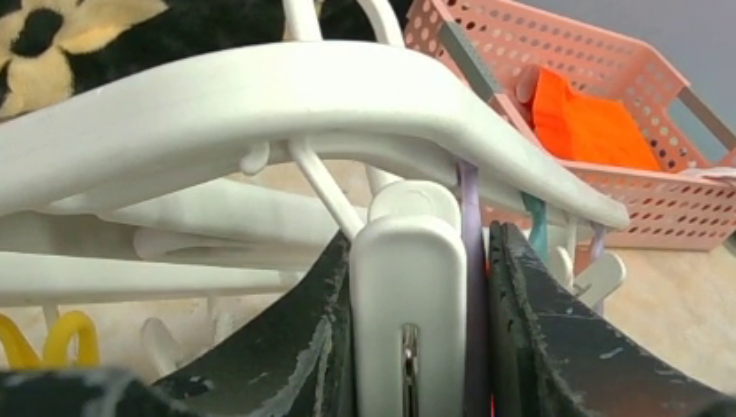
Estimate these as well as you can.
Figure out whether the white clip near column 410, row 375 or the point at column 334, row 409 is nearer the camera.
(a) the white clip near column 410, row 375
(b) the point at column 334, row 409
b

From the camera's point of view, is the point at column 513, row 362 or the point at column 649, row 385 farther away?
(a) the point at column 649, row 385
(b) the point at column 513, row 362
b

Estimate depth: the point at column 415, row 114.
(a) 116 millimeters
(b) 67 millimeters
a

How do the point at column 419, row 0 and the point at column 305, row 137 compare, which is closer to the camera?
(a) the point at column 305, row 137
(b) the point at column 419, row 0
a

Taking depth into account, what's the distance between the point at column 513, row 362 and the white clip near column 410, row 375?
16 millimeters.

